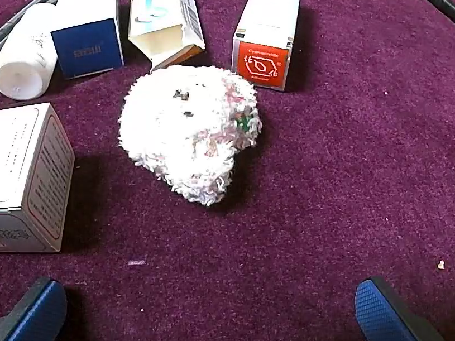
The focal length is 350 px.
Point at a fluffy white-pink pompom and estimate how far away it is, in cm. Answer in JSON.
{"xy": [190, 130], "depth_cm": 11.8}
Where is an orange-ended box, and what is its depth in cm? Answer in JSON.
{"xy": [271, 32], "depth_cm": 14.9}
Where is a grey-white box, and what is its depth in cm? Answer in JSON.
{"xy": [14, 180], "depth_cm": 9.7}
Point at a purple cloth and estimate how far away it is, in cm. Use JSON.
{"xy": [338, 180], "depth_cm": 13.7}
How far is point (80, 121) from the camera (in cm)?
15.8
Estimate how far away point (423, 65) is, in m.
0.18
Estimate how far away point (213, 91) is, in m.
0.13
